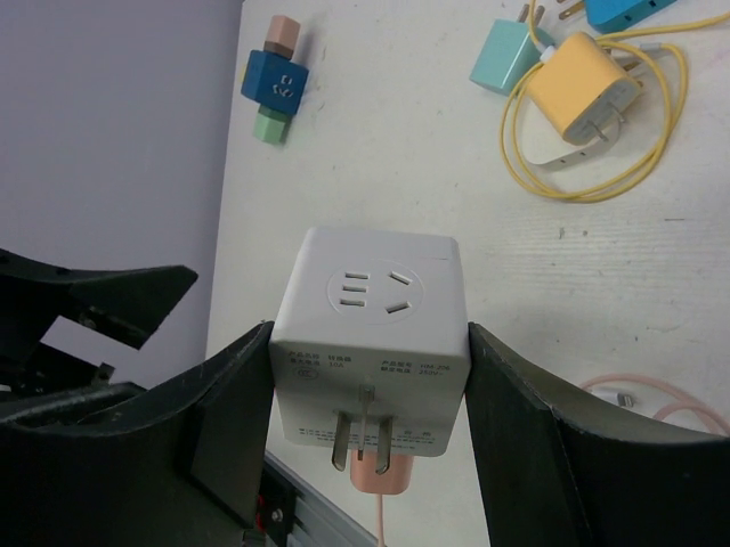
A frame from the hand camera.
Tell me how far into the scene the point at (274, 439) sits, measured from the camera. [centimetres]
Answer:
Approx. 56.2 centimetres.
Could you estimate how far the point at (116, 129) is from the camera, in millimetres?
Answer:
Approx. 702 millimetres.
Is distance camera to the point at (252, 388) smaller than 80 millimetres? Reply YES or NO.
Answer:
NO.
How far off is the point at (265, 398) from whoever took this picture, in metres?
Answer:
Approx. 0.130 metres.
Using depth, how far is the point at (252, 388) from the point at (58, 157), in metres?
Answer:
Approx. 0.725 metres.
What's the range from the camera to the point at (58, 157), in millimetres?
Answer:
Approx. 657 millimetres.
